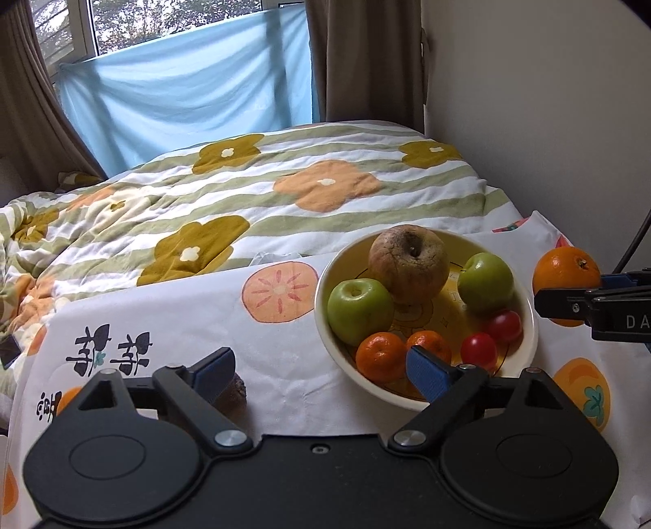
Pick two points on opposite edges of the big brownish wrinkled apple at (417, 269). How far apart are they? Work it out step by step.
True size ≈ 7.1 cm
Opposite edges: (380, 234), (439, 291)
Size in pixels = √((439 − 380)² + (291 − 234)²) = 82 px
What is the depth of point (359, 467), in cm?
5.4
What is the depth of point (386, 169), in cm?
86.3
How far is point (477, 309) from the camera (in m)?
0.250
